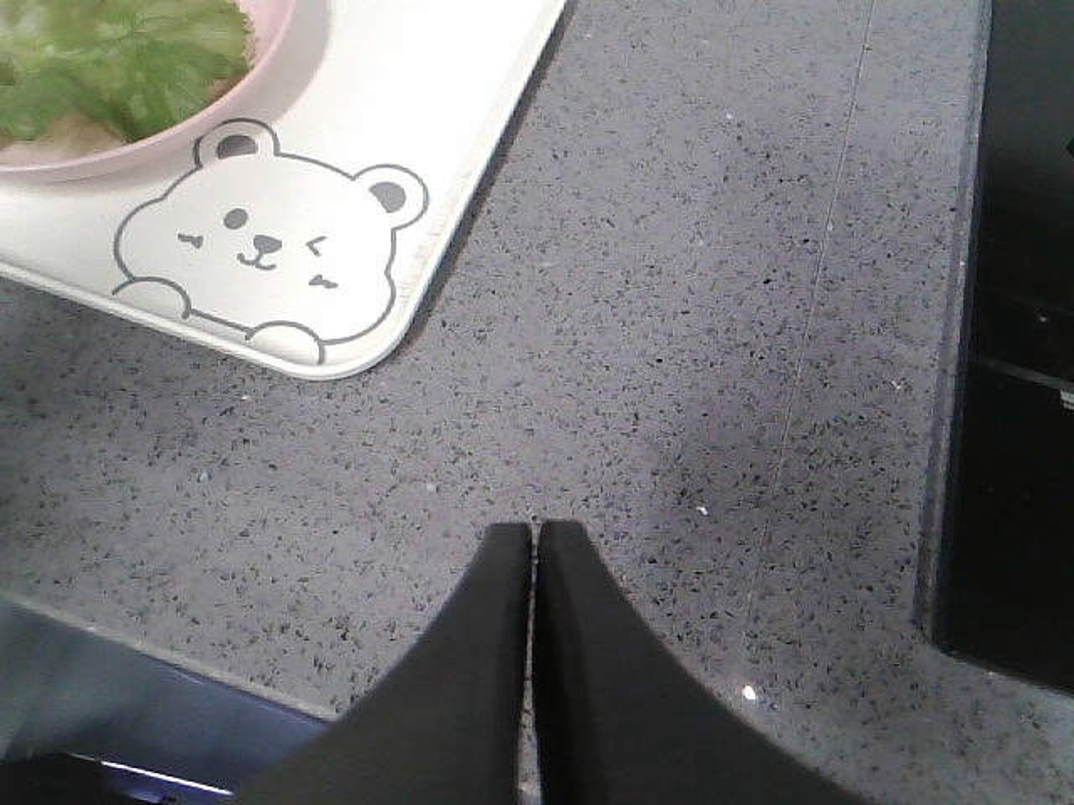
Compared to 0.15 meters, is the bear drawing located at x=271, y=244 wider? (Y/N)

N

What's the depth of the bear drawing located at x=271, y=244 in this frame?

13.3 inches

